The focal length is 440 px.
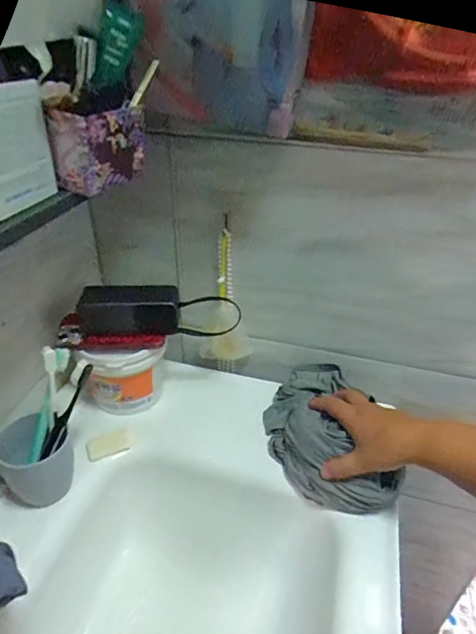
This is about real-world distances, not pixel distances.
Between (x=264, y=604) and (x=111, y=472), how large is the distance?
0.827ft

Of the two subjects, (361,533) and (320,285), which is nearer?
(361,533)

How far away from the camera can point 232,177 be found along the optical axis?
56.7 cm

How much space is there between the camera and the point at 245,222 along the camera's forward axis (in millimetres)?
611

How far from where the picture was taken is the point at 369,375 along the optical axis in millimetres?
687

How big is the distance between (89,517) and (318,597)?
301 mm

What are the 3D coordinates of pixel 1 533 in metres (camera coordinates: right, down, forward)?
(-0.284, 0.261, 0.527)

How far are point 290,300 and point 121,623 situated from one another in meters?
0.477

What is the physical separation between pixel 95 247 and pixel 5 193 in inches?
13.05

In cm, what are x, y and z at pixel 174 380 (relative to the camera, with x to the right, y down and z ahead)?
(-10.4, 10.5, 72.2)

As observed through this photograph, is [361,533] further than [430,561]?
No

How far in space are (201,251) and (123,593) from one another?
1.528ft

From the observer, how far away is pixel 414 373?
0.662 meters

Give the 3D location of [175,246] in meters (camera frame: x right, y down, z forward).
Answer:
(-0.094, -0.107, 0.662)

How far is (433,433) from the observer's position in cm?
45.1

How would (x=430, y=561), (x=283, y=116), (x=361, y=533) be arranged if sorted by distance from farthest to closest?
(x=430, y=561), (x=361, y=533), (x=283, y=116)

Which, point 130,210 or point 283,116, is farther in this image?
point 130,210

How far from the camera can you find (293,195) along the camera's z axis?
57.5 centimetres

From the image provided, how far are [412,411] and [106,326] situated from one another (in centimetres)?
48.5

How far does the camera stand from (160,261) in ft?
2.245

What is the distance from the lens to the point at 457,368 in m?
0.635

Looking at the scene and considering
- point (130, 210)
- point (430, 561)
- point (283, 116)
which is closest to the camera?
point (283, 116)

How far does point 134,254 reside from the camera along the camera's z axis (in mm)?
681
